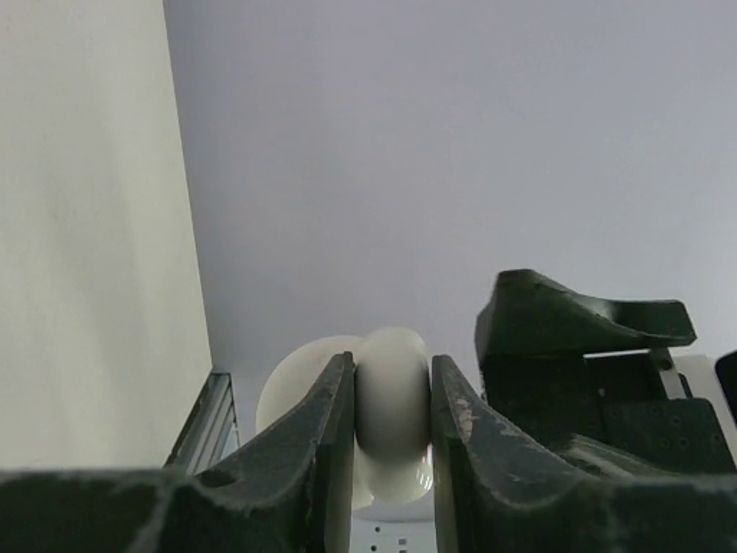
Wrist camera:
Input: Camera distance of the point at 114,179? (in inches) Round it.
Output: 18
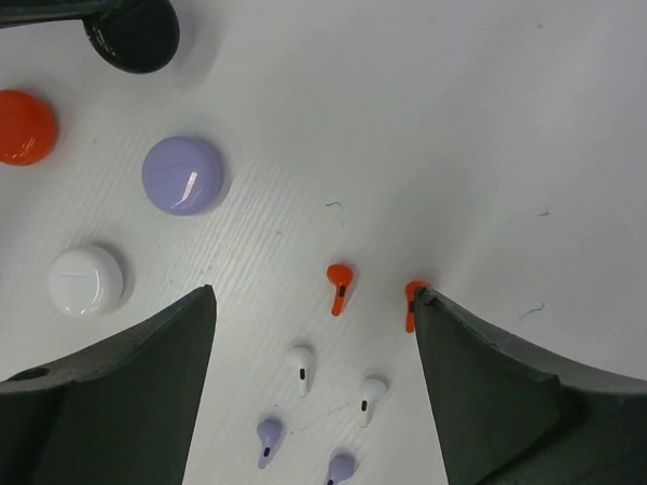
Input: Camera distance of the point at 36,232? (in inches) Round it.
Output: 11
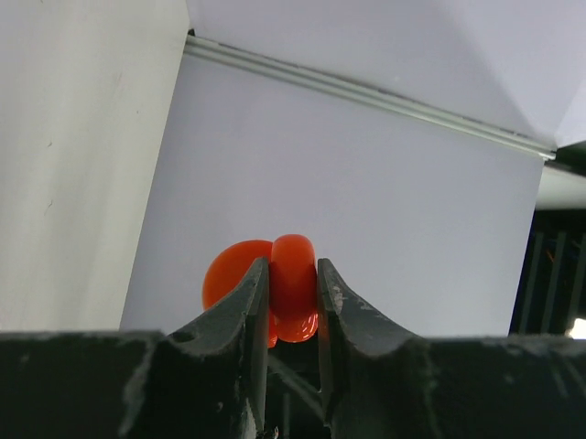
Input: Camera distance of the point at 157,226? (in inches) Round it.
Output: 29
